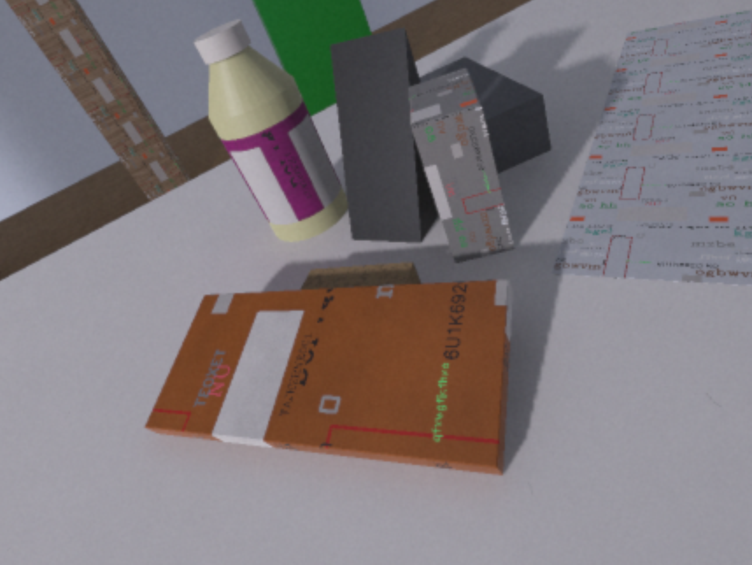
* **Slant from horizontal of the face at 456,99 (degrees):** 0
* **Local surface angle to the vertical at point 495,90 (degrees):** 90
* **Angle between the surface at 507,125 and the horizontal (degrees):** 90
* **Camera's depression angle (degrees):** 38
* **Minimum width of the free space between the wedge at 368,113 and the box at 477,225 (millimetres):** 4
